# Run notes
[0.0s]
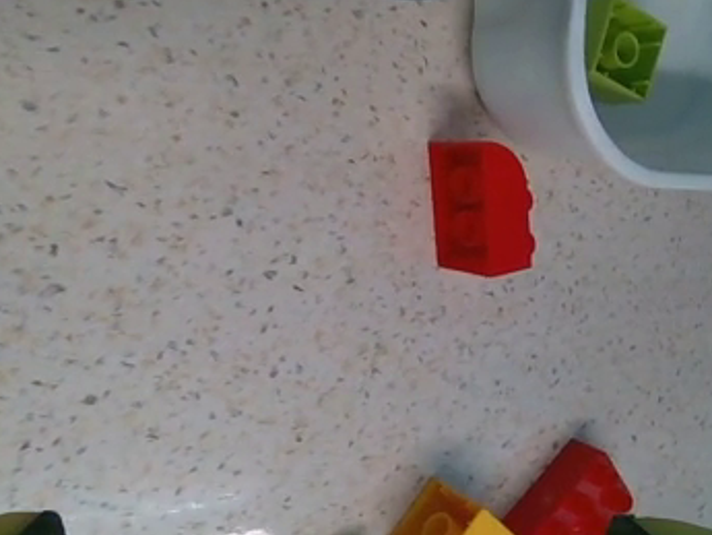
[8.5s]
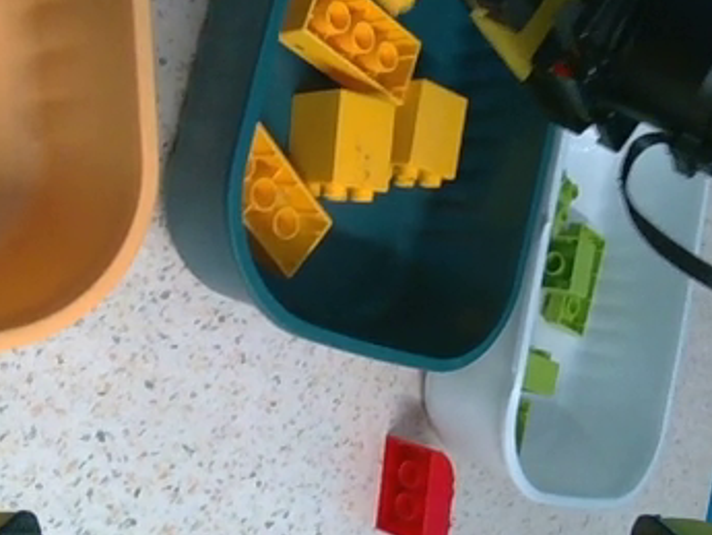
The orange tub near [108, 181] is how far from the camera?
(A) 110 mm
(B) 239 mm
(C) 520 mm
B
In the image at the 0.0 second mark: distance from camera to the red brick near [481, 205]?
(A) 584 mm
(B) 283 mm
B
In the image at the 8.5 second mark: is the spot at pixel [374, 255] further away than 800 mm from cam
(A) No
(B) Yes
A
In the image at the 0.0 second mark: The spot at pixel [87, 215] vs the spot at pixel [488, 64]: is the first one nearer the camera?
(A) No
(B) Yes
B
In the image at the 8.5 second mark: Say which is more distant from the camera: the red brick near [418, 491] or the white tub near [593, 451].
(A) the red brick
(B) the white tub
B
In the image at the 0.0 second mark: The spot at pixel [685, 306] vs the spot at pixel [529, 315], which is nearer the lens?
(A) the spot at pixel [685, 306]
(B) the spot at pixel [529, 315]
B
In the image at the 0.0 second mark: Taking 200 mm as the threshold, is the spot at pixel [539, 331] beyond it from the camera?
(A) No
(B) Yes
B
